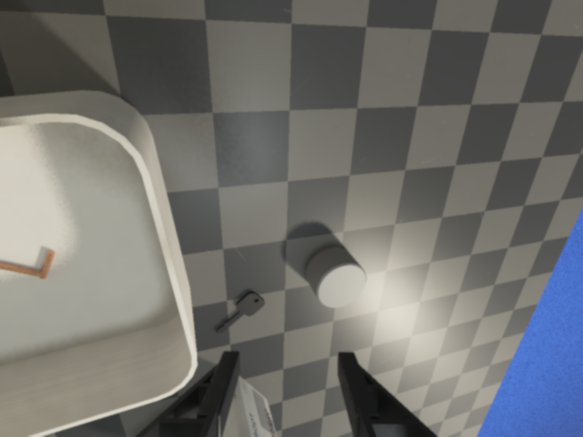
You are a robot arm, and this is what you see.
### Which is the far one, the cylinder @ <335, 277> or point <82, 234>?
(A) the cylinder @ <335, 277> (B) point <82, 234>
A

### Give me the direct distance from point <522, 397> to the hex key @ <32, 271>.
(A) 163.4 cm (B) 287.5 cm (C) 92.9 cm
B

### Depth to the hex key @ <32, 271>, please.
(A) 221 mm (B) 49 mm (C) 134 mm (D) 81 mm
A

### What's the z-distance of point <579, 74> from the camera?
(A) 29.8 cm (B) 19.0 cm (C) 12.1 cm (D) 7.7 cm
A

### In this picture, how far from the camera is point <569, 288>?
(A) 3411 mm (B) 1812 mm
B

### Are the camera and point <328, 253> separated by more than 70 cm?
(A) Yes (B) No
B

